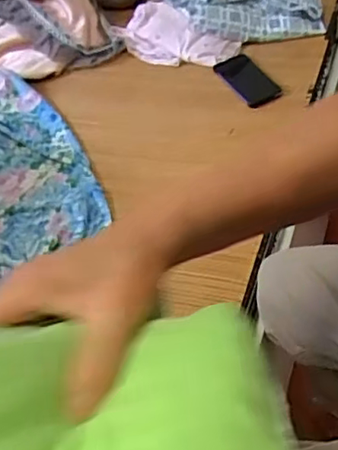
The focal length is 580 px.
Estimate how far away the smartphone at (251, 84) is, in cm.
111.6
